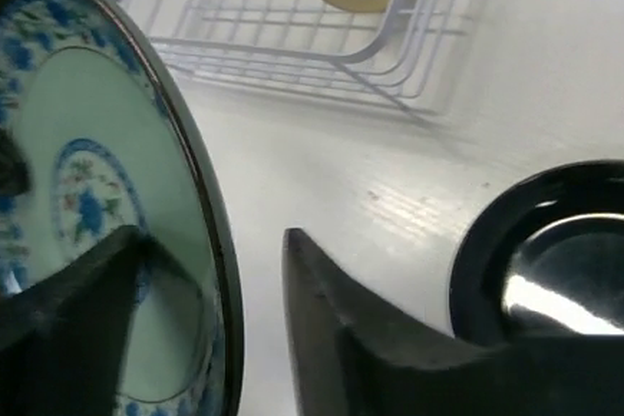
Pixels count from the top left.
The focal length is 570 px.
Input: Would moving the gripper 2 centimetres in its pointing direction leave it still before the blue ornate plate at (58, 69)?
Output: yes
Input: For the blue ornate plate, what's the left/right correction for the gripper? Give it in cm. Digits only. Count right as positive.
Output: -4.6
